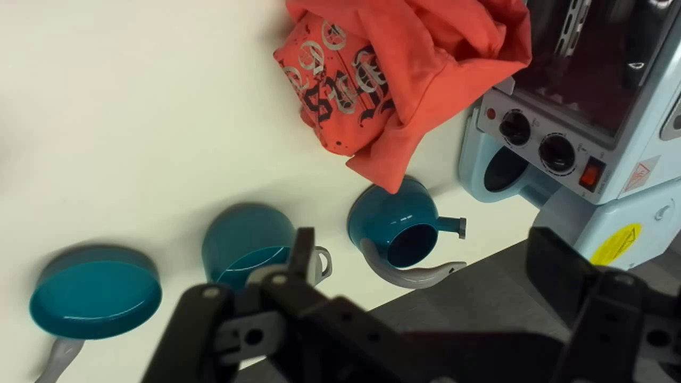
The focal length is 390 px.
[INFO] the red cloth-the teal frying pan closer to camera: The red cloth.
